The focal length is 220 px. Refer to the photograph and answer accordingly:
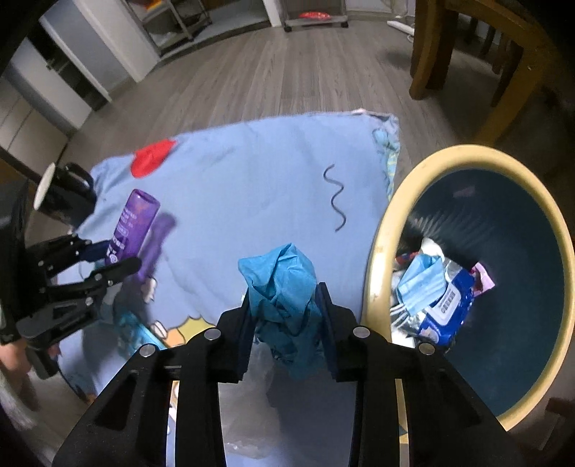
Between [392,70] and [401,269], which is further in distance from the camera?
[392,70]

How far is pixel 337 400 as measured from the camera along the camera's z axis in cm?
12.6

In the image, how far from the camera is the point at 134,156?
0.828 feet

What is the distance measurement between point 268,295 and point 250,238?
0.291ft

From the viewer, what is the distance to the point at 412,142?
0.444 meters

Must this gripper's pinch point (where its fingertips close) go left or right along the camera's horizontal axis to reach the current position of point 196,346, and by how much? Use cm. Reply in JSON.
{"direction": "left", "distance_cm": 3.4}

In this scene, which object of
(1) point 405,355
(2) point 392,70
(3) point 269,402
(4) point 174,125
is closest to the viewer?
(1) point 405,355

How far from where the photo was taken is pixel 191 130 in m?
0.631

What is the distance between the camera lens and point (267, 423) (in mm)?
132

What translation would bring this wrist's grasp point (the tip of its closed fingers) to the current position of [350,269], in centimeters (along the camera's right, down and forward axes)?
(4.4, -1.3, 2.5)

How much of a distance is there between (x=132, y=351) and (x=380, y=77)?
88.5 cm

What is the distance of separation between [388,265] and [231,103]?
73.3cm

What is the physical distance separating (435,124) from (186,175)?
24.05 inches

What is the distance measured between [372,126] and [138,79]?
6.256 ft

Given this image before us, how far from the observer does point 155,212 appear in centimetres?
17.3

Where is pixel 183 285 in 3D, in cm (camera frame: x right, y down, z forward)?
(-9.7, 4.5, 18.7)

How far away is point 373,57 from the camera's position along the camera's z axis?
1.937ft

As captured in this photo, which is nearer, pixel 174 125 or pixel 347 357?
pixel 347 357

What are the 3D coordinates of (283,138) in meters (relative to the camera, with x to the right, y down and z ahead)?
(-0.005, -0.100, 0.207)

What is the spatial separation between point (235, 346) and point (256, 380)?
0.334ft

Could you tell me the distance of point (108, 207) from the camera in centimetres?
24.9

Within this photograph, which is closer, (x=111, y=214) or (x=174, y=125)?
(x=111, y=214)

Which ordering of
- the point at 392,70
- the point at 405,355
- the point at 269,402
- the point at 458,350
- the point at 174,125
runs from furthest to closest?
the point at 174,125, the point at 392,70, the point at 458,350, the point at 269,402, the point at 405,355

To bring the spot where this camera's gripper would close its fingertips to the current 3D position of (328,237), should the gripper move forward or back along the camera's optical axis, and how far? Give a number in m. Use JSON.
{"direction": "forward", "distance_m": 0.036}

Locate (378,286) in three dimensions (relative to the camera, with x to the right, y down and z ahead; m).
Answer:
(0.054, 0.030, 0.124)

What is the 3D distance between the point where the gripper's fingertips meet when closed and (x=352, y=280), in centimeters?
5.1

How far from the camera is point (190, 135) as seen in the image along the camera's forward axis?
244 mm
